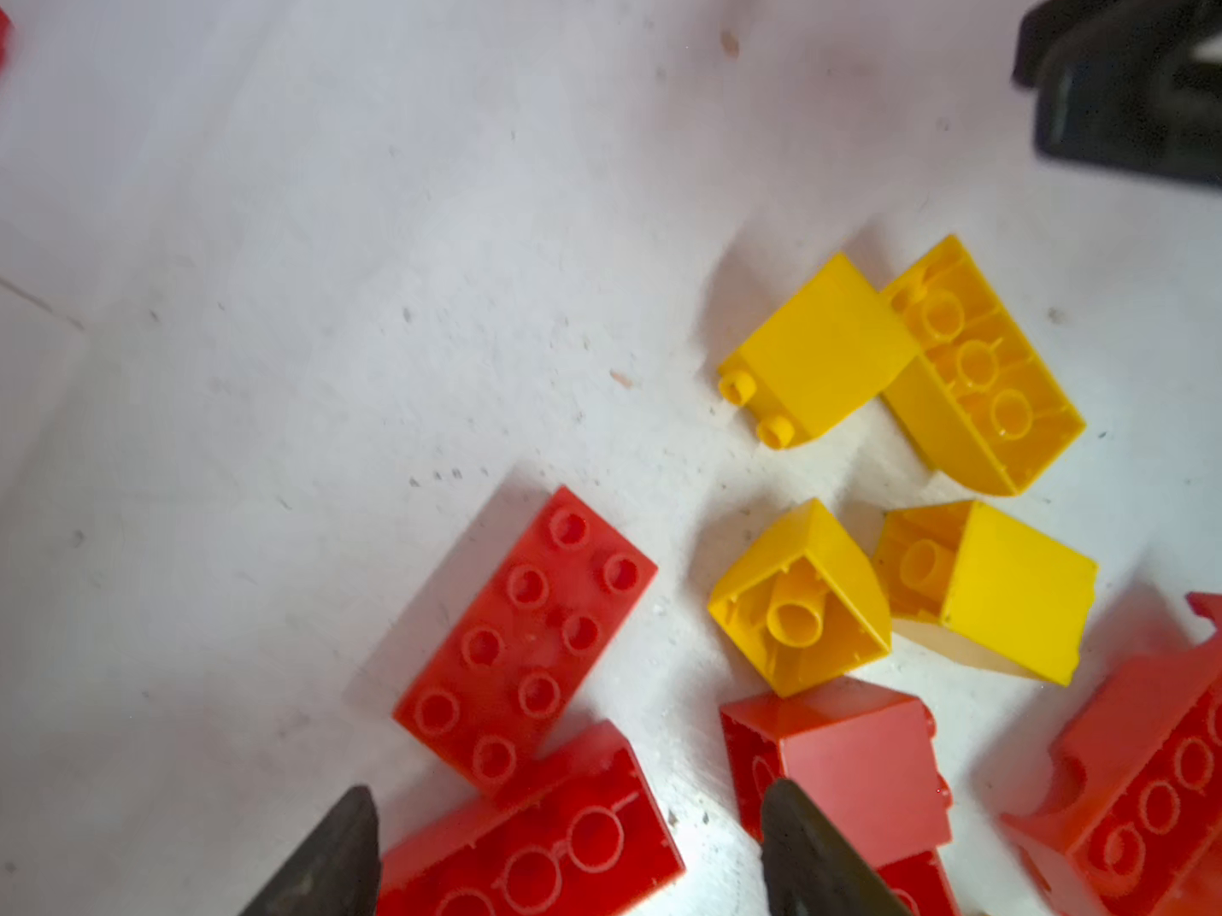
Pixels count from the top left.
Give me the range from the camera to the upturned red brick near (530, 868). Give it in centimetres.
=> 13.0 centimetres or so.
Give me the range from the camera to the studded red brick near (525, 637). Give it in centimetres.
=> 13.6 centimetres or so.
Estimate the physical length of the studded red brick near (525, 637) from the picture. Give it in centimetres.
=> Roughly 6.3 centimetres at its longest.
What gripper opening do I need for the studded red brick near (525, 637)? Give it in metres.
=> Somewhere near 0.031 metres.
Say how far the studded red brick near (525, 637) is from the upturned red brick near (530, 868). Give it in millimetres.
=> Best guess: 48 millimetres.
